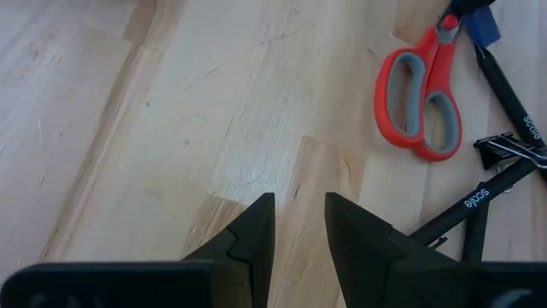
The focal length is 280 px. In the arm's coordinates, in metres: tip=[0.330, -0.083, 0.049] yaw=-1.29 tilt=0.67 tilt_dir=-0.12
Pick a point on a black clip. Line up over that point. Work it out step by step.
Black clip: at (504, 152)
Going straight down, the gripper lands at: (271, 212)
Error right in the picture ~ 0.154 m
Error up in the picture ~ 0.040 m
Picture right, in the arm's axes = (cos(yaw), sin(yaw)) = (cos(-1.29), sin(-1.29)) = (0.277, -0.961)
Picture up, in the arm's axes = (-sin(yaw), cos(yaw)) = (0.961, 0.277)
Move = error right * picture right + error up * picture up = 0.154 * (0.277, -0.961) + 0.040 * (0.961, 0.277) = (0.081, -0.137) m
New position = tip + move = (0.330, -0.083) + (0.081, -0.137) = (0.411, -0.220) m
Length of the move = sqrt(0.081**2 + (-0.137)**2) = 0.159 m
Lined up before moving (within 0.02 m)? 0.159 >= 0.02, so no
